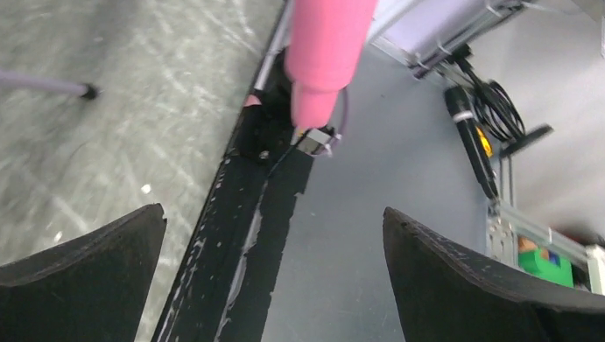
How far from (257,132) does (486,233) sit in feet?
1.563

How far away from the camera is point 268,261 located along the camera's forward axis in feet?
1.617

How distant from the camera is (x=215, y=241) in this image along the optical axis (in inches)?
18.60

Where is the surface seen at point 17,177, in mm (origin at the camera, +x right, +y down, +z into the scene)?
(-310, 7, 395)

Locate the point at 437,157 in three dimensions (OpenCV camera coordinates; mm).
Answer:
(254, -27, 725)

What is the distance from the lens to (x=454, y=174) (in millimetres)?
732

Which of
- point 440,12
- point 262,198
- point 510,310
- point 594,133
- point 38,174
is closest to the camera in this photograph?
point 510,310

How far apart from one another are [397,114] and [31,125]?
57.3cm

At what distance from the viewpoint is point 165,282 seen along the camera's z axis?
1.409ft

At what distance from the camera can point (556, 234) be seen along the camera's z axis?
800 mm

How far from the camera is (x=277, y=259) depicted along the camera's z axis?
49.9 cm

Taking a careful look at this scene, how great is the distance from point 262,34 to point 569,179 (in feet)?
4.179

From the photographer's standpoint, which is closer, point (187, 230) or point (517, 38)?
point (187, 230)

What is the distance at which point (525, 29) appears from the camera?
2.846ft

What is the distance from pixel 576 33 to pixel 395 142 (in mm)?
549

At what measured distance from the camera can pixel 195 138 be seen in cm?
50.9

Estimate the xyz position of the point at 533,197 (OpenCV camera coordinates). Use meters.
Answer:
(0.903, 0.103, 1.503)

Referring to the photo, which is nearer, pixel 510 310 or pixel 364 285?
pixel 510 310

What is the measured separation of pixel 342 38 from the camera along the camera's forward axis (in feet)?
0.477

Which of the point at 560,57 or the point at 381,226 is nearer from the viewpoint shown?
the point at 381,226

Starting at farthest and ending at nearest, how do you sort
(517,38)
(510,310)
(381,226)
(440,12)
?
(517,38) > (440,12) > (381,226) > (510,310)

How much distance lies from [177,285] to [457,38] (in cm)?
63.5

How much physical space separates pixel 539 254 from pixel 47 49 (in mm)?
915
